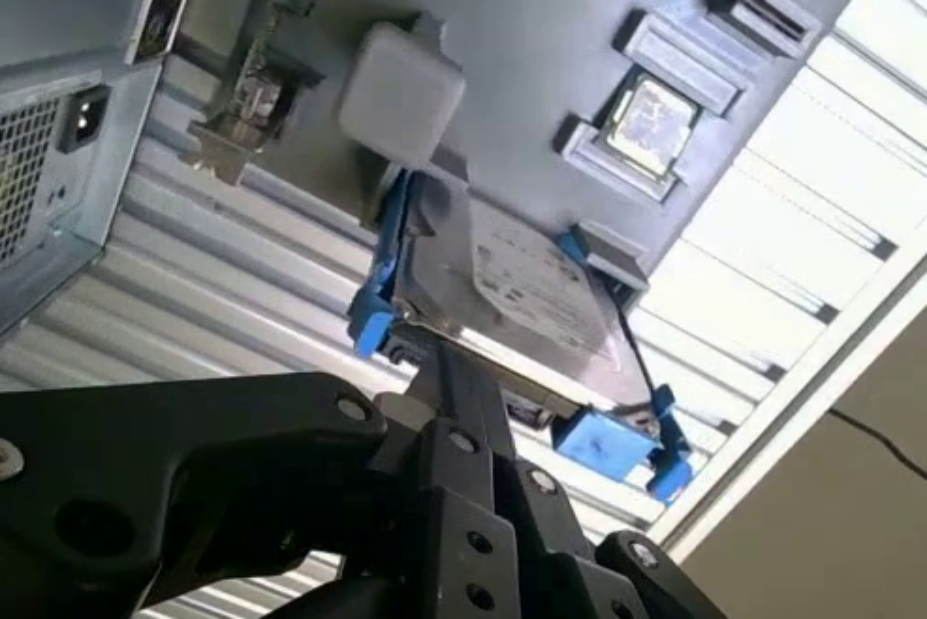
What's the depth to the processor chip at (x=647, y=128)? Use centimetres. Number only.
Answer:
31.8
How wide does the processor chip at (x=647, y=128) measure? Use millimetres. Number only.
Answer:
34
